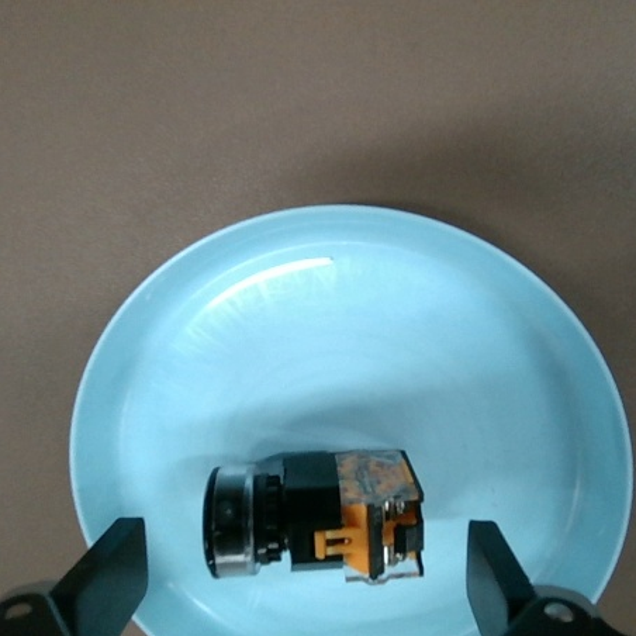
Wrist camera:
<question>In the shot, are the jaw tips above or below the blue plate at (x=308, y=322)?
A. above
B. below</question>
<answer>B.</answer>
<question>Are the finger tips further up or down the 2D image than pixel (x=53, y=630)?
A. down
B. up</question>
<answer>B.</answer>
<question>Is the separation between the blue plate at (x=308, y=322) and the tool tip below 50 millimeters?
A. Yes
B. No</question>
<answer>B.</answer>
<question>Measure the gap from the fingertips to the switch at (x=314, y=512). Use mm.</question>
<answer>12 millimeters</answer>
